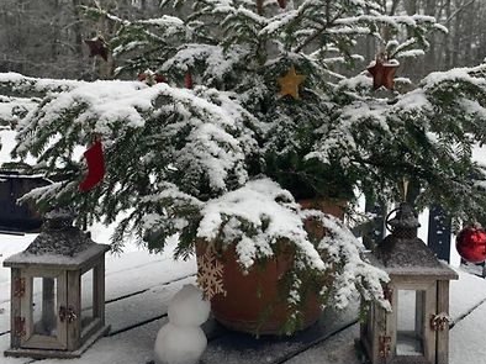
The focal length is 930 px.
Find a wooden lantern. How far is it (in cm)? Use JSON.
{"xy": [57, 291], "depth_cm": 159.0}
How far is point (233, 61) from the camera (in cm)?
180.2
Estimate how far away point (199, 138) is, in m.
1.431
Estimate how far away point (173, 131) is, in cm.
154.5
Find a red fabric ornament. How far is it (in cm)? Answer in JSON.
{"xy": [93, 167], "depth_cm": 146.8}
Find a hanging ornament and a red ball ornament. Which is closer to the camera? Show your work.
Hanging ornament: pixel (210, 274), depth ≈ 152.4 cm
Red ball ornament: pixel (474, 244), depth ≈ 181.5 cm
Compare the depths: 152.4 < 181.5
Closer to the camera: hanging ornament
